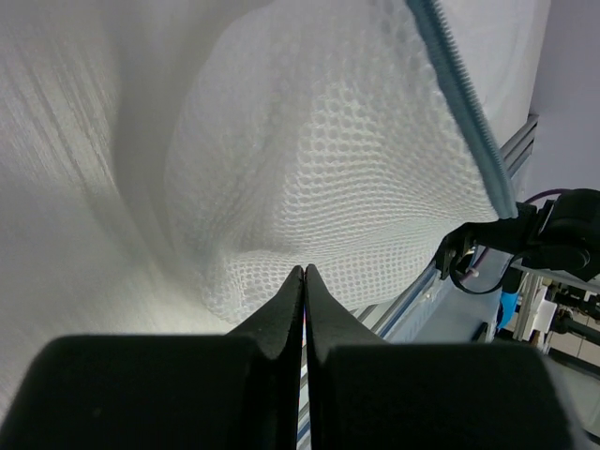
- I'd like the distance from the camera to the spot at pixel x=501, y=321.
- I'd estimate 86.9 centimeters.
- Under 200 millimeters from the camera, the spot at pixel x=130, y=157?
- Yes.
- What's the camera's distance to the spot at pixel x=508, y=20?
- Its depth is about 38.2 centimeters.
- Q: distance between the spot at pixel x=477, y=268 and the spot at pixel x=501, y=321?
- I get 42.9 centimeters.
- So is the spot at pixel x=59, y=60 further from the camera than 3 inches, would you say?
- Yes.
